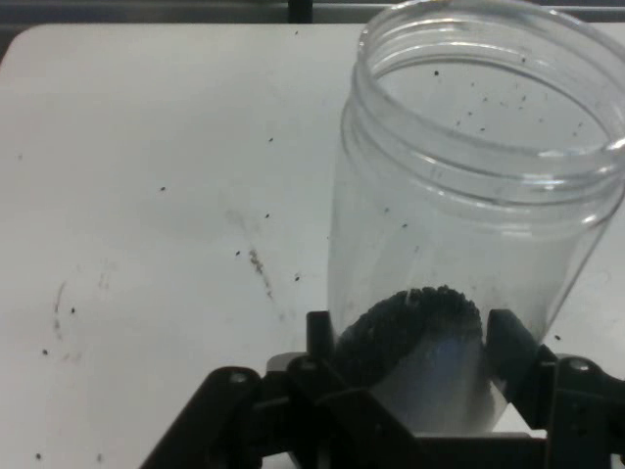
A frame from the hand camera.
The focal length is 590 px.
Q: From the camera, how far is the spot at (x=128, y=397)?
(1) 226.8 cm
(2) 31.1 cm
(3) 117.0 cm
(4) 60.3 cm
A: 2
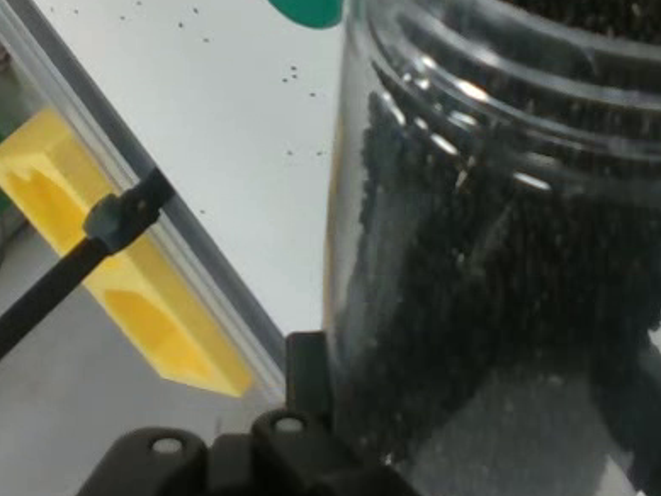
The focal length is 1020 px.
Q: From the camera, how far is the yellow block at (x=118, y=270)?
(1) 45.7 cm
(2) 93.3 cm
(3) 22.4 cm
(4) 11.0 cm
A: 2
